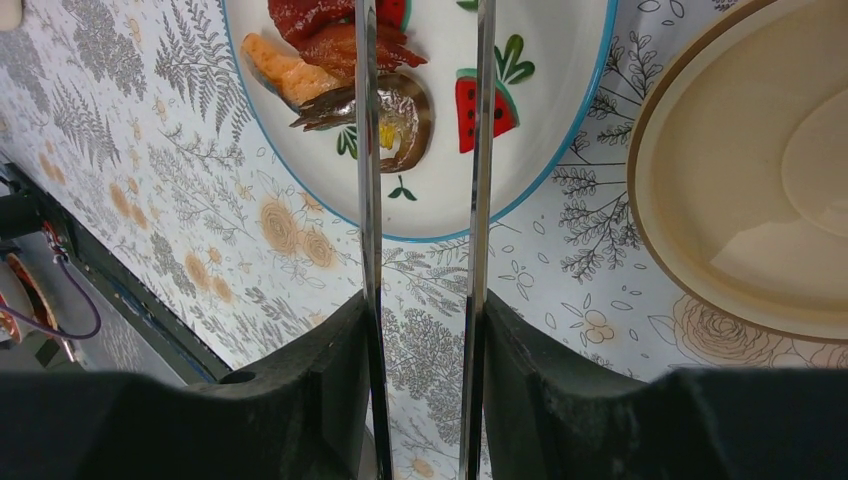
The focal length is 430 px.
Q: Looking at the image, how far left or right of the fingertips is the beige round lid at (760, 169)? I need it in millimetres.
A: Right: 106 mm
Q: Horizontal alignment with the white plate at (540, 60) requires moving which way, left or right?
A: Right
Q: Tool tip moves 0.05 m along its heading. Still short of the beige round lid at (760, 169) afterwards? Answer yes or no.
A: No
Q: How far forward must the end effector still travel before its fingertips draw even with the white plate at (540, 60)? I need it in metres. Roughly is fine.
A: 0.08 m
